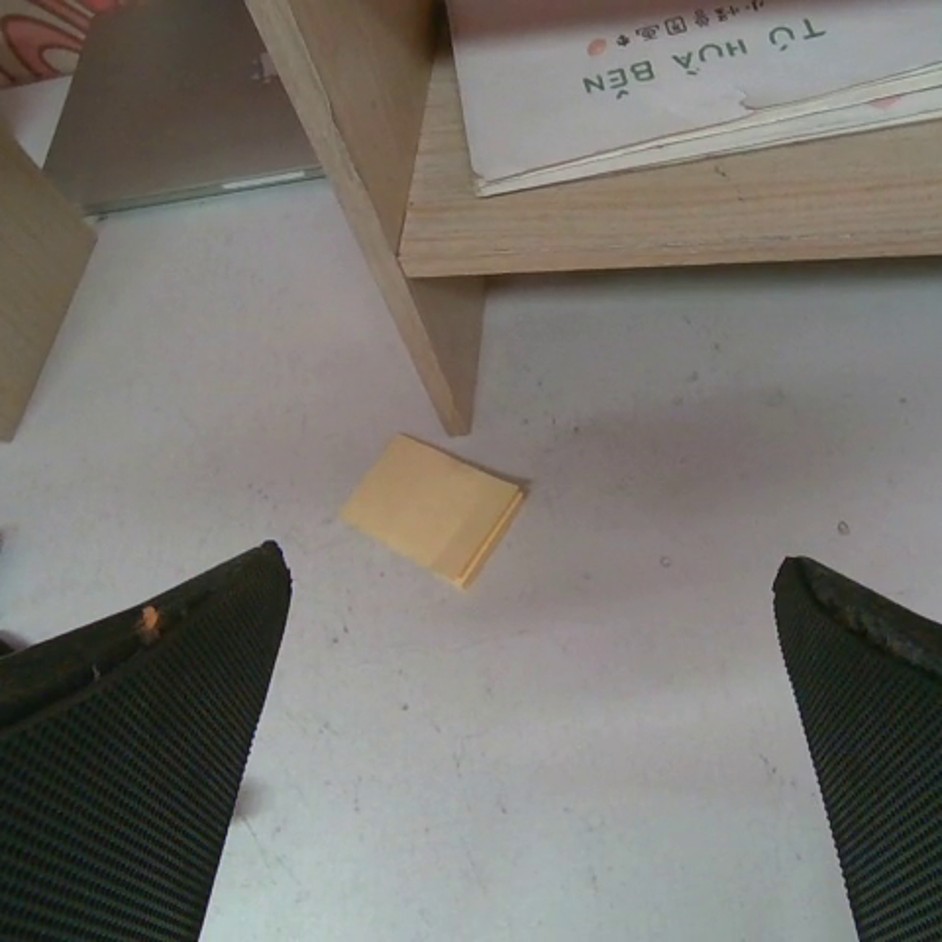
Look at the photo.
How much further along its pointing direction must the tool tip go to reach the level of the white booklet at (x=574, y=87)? Projected onto the approach axis, the distance from the fingertips to the white booklet at (x=574, y=87) comes to 20.0 centimetres.
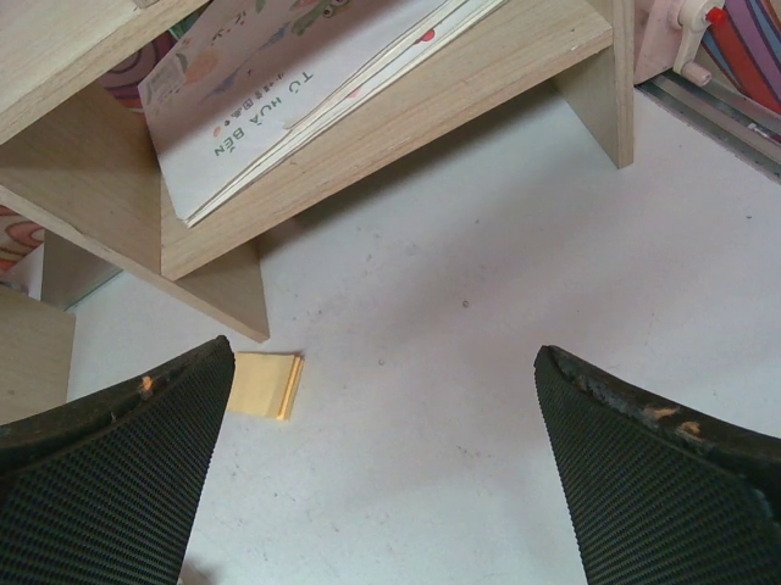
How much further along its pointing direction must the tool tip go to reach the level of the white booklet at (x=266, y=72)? Projected onto the approach axis, the distance from the fingertips to the white booklet at (x=266, y=72) comes to 24.9 centimetres.
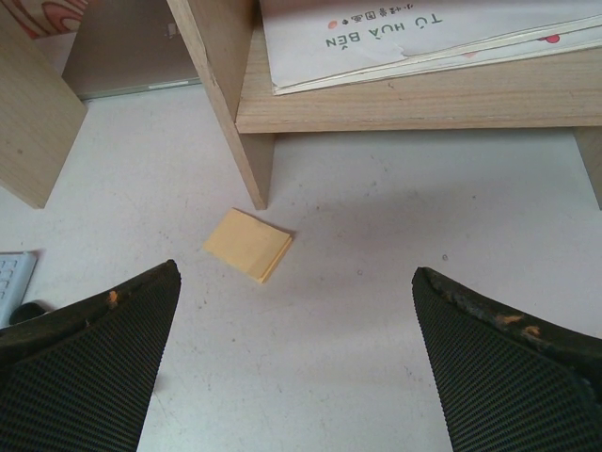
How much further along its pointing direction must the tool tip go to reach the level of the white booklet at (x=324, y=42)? Projected onto the approach axis, the distance from the fingertips to the white booklet at (x=324, y=42) comes to 20.0 centimetres.
